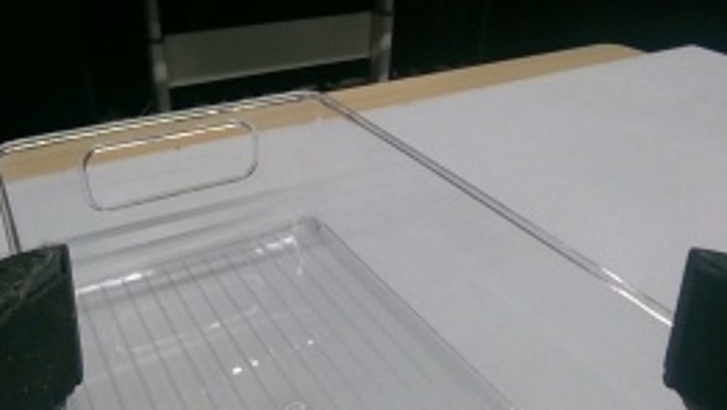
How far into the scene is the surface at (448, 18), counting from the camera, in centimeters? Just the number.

221.3

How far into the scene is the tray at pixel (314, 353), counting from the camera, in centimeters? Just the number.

25.5

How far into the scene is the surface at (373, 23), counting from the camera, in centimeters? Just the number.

206.2

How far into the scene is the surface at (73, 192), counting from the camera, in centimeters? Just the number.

35.2

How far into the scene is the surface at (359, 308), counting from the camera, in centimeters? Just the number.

28.2

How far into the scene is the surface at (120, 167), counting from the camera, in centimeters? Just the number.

38.3

